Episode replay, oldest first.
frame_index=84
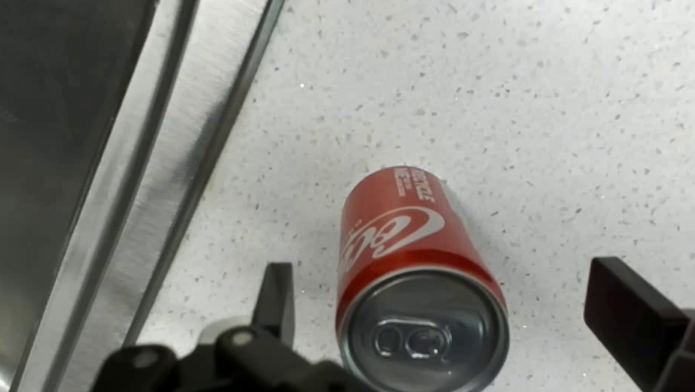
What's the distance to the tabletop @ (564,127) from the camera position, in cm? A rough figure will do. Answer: About 26 cm.
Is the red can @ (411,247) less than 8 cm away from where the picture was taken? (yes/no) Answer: No.
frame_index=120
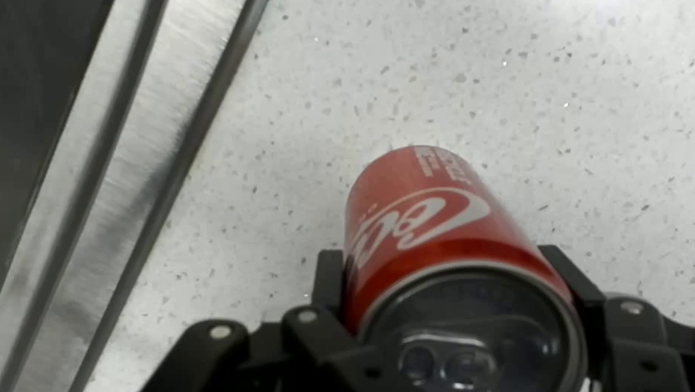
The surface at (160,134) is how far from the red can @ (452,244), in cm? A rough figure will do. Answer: About 13 cm.
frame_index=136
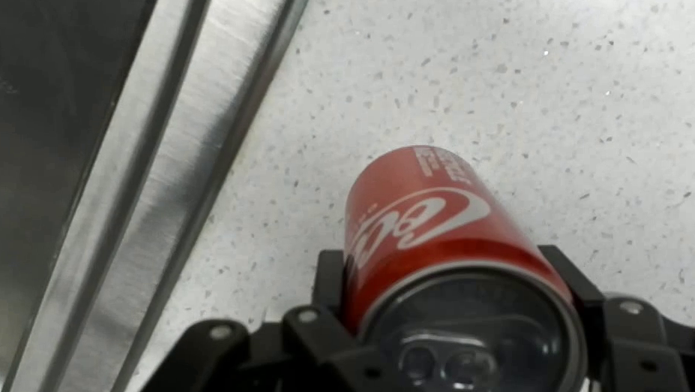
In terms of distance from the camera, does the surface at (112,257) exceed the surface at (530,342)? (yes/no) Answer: Yes.
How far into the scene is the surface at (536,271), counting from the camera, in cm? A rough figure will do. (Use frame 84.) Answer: About 29 cm.
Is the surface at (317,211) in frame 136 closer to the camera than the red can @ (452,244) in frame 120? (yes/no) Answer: No.
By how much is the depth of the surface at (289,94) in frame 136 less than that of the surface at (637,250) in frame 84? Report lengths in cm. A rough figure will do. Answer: 6 cm.
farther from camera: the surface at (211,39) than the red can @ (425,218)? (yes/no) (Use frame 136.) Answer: Yes.
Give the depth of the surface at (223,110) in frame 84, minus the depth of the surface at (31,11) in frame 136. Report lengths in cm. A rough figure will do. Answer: -7 cm.
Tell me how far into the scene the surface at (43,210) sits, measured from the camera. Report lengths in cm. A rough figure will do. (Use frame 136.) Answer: About 36 cm.
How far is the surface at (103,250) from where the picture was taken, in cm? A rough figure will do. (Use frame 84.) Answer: About 27 cm.
